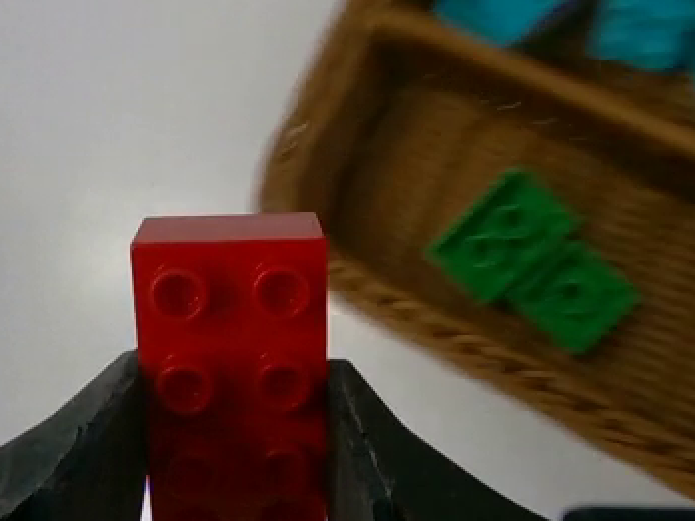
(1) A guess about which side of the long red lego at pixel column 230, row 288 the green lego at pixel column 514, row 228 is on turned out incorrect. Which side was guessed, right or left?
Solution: Left
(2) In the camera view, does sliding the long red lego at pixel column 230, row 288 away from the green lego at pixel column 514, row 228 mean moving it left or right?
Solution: Left
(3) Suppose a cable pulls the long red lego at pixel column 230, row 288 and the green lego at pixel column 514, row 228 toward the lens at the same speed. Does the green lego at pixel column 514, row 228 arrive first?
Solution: No
